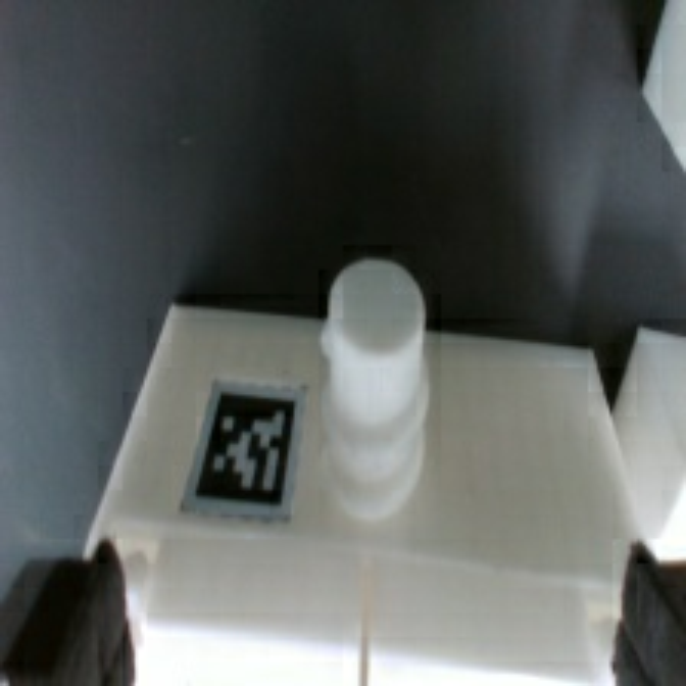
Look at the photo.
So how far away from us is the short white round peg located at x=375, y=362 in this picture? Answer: Around 97 millimeters
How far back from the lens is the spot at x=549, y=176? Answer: Around 121 millimeters
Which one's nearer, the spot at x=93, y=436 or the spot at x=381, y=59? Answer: The spot at x=381, y=59
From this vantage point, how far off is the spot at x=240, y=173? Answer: Around 128 millimeters
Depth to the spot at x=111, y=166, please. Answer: Around 130 millimeters
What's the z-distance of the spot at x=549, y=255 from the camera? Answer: Around 129 millimeters
